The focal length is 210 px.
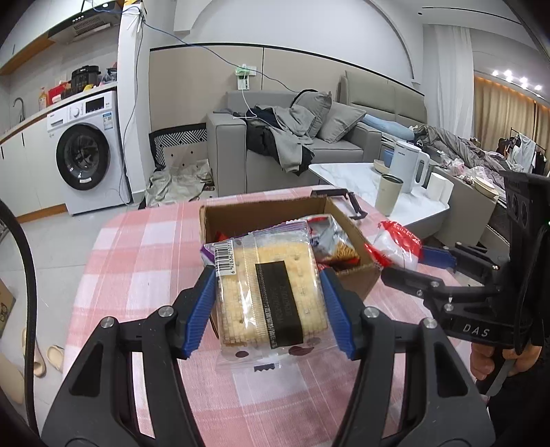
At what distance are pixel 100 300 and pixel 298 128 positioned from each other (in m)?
1.85

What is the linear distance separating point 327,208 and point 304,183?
4.559ft

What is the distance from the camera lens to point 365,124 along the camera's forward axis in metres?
2.25

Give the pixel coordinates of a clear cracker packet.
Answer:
[272,296]

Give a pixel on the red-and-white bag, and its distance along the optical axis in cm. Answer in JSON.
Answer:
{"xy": [395, 248], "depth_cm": 18.7}

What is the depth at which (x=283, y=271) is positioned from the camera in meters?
0.12

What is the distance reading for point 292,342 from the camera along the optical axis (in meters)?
0.10

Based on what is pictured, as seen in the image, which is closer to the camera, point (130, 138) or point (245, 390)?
point (245, 390)

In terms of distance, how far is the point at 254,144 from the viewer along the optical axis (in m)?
1.45

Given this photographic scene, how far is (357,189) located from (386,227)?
2.883 ft

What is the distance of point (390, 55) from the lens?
2276 mm

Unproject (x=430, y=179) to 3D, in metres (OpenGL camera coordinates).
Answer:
(1.002, 0.224, -1.010)

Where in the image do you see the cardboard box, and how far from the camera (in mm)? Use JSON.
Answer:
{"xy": [241, 215], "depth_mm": 358}

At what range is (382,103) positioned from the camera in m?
2.62

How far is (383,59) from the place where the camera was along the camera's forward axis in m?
2.30

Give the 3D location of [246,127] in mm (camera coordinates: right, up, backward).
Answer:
(-167, 656, -1476)

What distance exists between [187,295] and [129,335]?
3.5 cm

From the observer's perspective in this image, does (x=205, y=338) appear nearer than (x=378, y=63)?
Yes

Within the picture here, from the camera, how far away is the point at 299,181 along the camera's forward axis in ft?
5.64

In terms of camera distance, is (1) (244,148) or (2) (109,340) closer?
(2) (109,340)
